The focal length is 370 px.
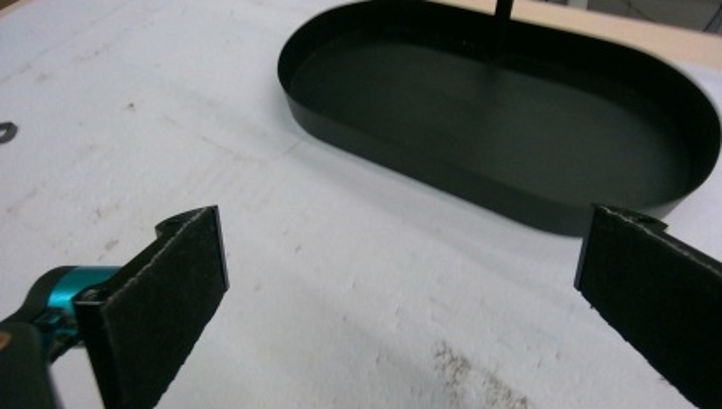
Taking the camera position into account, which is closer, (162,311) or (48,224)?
(162,311)

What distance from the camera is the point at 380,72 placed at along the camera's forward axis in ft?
1.024

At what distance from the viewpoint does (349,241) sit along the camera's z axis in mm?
225

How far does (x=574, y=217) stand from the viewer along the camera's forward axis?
0.648ft

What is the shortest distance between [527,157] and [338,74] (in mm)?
169

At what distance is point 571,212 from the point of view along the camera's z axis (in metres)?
0.195

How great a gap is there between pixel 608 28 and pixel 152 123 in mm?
403

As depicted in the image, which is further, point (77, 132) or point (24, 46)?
point (24, 46)

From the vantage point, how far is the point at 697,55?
28.7 centimetres

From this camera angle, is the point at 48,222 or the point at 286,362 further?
the point at 48,222

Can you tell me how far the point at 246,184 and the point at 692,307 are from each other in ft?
0.789

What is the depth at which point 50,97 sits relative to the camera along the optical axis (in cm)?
34.4

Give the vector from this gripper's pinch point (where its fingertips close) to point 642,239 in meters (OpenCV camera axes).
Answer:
(0.047, 0.001, -0.039)

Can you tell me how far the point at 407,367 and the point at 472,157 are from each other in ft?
0.463

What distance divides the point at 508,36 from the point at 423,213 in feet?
0.566

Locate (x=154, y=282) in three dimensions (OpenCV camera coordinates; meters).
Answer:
(-0.036, 0.014, 0.064)

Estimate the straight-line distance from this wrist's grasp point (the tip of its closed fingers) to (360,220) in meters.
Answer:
0.121

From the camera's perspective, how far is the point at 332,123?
9.77 inches

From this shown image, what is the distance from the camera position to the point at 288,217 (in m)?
0.240

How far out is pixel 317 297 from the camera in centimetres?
20.7

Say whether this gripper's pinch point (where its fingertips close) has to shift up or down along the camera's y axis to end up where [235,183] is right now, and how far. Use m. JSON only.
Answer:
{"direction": "up", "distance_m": 0.021}

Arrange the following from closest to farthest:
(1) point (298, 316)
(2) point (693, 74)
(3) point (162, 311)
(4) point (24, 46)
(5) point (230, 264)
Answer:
(3) point (162, 311) < (1) point (298, 316) < (5) point (230, 264) < (2) point (693, 74) < (4) point (24, 46)

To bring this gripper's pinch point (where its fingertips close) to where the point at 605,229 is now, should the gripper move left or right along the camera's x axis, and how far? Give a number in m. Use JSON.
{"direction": "right", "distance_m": 0.046}

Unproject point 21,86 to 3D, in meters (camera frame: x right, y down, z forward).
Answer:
(-0.332, -0.115, 0.360)

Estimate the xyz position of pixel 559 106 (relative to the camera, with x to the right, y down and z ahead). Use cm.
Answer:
(14.5, -7.1, 26.8)

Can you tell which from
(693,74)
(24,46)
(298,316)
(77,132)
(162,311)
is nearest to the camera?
(162,311)

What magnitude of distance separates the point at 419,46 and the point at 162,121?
0.229 meters
